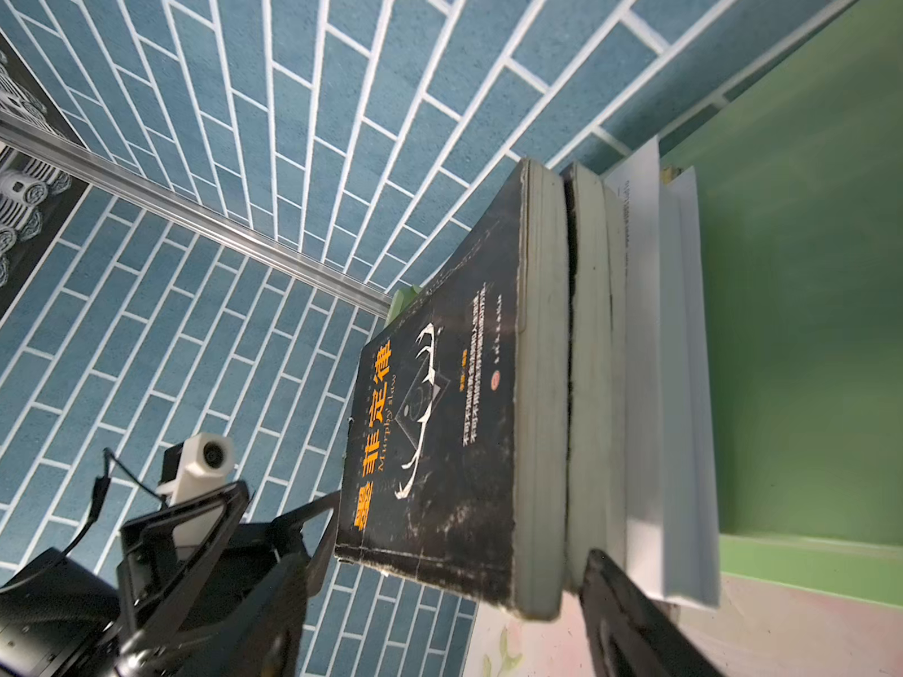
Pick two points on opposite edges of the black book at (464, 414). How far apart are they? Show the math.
Actual size ~ 14.1 cm
Endpoints: (447, 588), (484, 215)
Size in pixels = sqrt((484 - 447)**2 + (588 - 215)**2) = 375 px
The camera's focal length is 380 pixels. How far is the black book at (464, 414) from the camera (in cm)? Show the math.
Distance from the camera = focal length * actual size / size in pixels = 380 * 14.1 / 375 = 14.3 cm
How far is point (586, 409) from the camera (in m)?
0.12
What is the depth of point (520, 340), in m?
0.12
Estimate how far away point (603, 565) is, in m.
0.09
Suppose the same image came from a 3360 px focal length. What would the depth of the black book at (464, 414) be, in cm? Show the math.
Distance from the camera = focal length * actual size / size in pixels = 3360 * 14.1 / 375 = 126.3 cm
